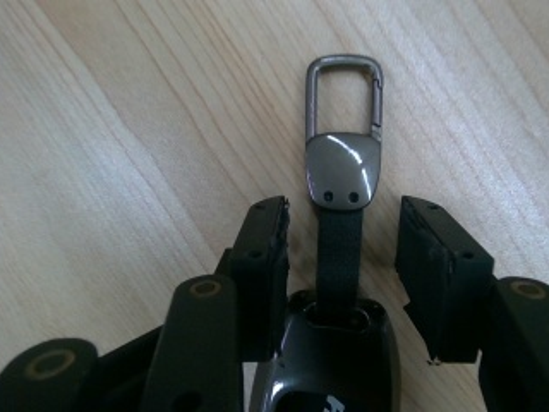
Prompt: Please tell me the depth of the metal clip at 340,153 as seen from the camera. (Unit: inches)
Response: About 3.9 inches

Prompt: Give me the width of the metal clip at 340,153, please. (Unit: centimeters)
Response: About 2.0 centimeters

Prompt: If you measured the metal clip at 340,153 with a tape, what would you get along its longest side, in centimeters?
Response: About 4.2 centimeters

